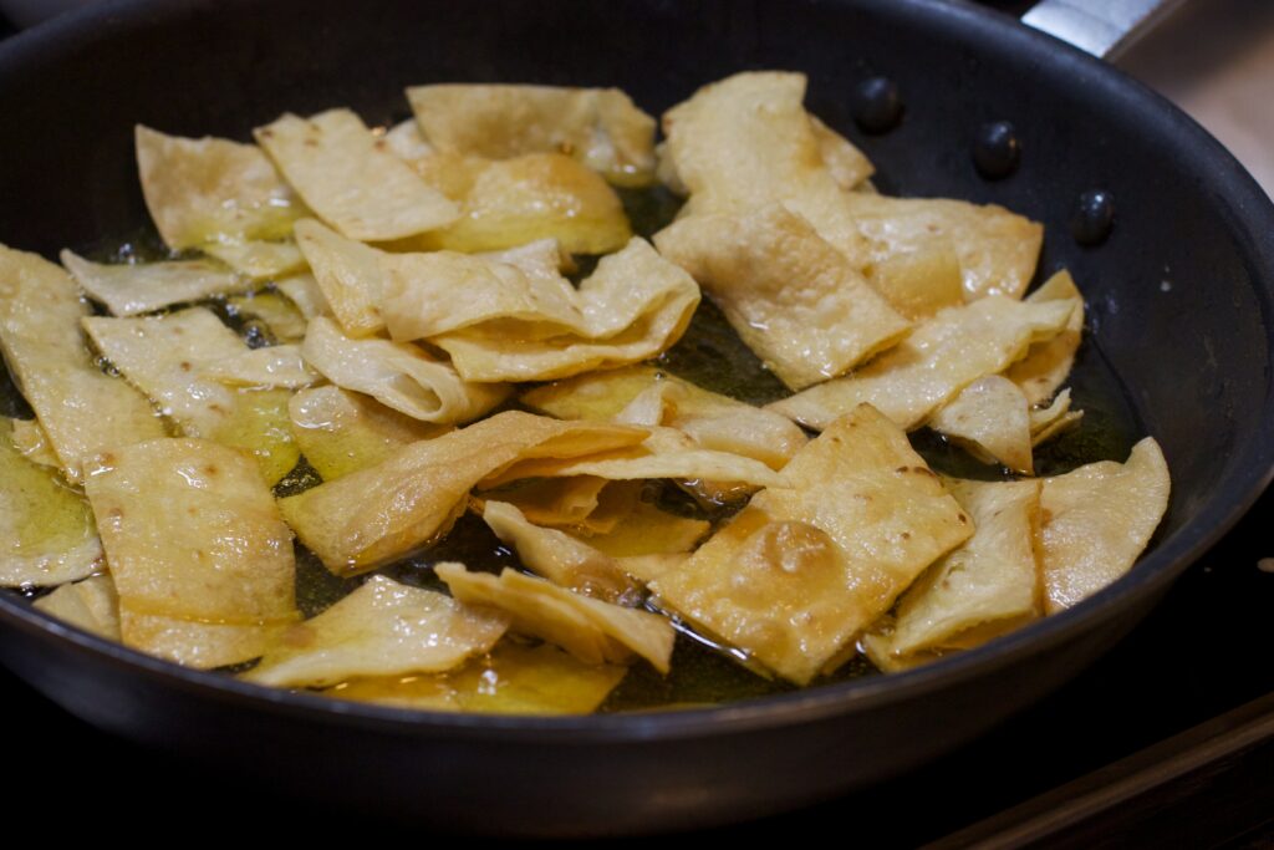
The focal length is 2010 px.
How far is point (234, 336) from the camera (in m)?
0.455
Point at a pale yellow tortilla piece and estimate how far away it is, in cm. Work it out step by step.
Pixel: (429, 487)
Edge pixels: (302, 538), (638, 428)
Apparent size = sqrt((638 - 302)^2 + (538 - 428)^2) = 354 px
Physical size ≈ 7.0 cm
Depth = focal length * physical size / apparent size = 2010 * 7.0 / 354 = 39.7 cm
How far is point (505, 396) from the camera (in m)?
0.441
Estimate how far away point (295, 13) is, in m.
0.524
